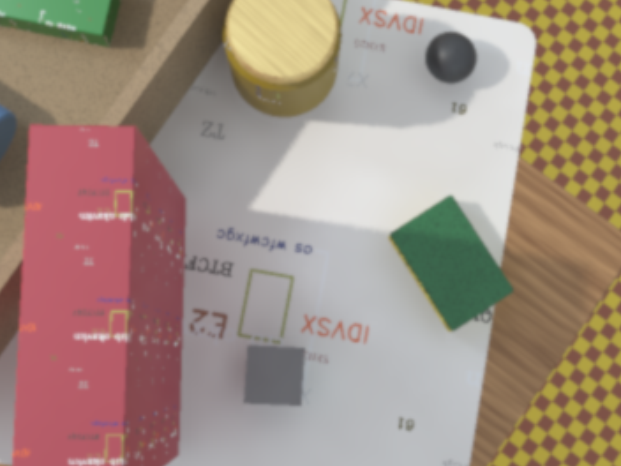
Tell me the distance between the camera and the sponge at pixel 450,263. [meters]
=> 0.887
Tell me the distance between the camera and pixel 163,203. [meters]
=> 0.762
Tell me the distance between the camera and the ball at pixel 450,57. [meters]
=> 0.889
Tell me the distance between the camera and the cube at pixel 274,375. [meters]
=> 0.862
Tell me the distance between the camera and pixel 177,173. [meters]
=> 0.917
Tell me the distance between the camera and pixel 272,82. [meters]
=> 0.817
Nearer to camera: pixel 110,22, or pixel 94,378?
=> pixel 94,378
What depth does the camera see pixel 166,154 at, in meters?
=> 0.919
